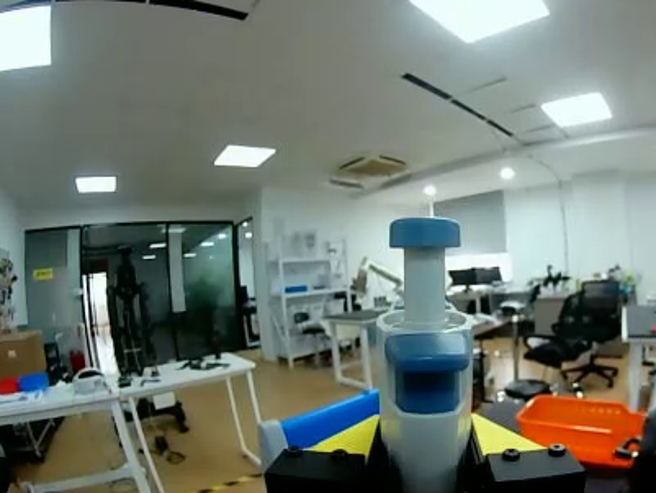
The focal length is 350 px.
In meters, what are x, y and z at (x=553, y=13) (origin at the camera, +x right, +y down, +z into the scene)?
(1.172, -1.457, 1.397)

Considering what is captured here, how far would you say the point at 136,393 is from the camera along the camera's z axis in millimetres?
1399

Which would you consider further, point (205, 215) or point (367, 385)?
point (205, 215)

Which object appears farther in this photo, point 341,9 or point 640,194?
point 640,194

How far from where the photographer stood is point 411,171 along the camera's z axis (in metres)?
4.89

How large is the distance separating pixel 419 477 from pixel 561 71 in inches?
114.26

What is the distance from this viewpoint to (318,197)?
222.02 inches

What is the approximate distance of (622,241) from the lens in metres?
3.65

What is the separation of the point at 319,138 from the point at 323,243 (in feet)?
7.12

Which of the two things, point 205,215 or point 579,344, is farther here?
point 205,215

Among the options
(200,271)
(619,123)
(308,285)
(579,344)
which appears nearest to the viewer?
(579,344)

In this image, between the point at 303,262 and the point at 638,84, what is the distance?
4.83 metres

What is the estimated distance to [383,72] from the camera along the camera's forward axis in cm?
237.3

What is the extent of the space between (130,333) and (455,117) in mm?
3550

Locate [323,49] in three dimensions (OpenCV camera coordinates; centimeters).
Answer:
(-11.5, -131.7, 208.9)

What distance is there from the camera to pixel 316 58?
2.19m

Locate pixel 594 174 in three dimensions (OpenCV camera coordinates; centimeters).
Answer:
(388.0, -124.3, 403.2)

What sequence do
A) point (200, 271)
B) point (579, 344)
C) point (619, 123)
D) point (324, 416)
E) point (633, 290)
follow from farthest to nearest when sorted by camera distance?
point (200, 271) > point (633, 290) > point (619, 123) > point (579, 344) > point (324, 416)

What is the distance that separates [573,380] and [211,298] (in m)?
5.47

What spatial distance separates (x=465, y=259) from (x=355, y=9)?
17.195ft

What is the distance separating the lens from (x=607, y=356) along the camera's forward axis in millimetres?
2821

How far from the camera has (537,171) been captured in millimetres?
4298

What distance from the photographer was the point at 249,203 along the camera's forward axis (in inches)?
232.18
